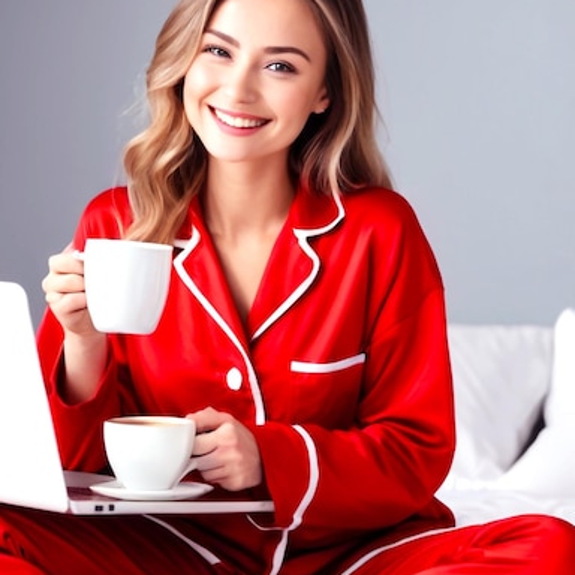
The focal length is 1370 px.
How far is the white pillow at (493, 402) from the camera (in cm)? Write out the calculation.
Edge pixels: (493, 325), (493, 480)
Actual size ≈ 30.3 cm
Size in pixels = 480 − 325 = 155 px
Depth = focal length × actual size ÷ size in pixels = 1370 × 30.3 ÷ 155 = 267.8 cm
